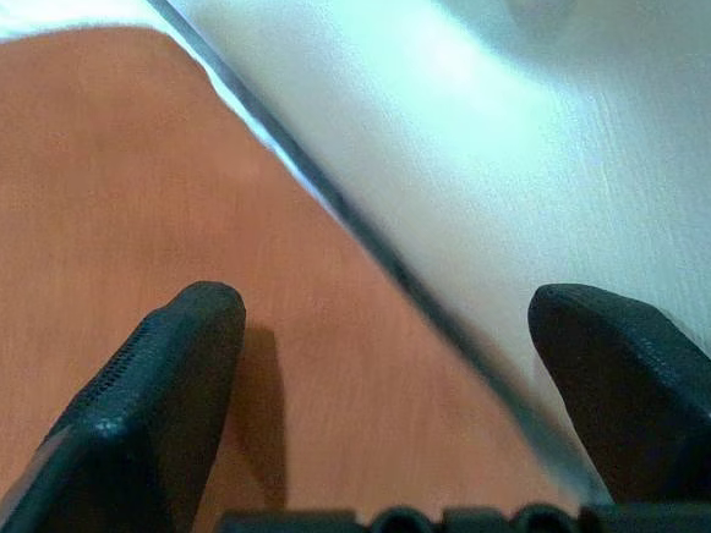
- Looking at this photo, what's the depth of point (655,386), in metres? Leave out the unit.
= 0.066
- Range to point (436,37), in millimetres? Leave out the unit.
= 125
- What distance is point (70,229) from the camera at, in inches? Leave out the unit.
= 5.5
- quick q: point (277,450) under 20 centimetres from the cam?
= Yes
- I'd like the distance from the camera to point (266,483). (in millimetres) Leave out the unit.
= 102
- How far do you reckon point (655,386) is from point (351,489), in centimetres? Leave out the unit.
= 6.2
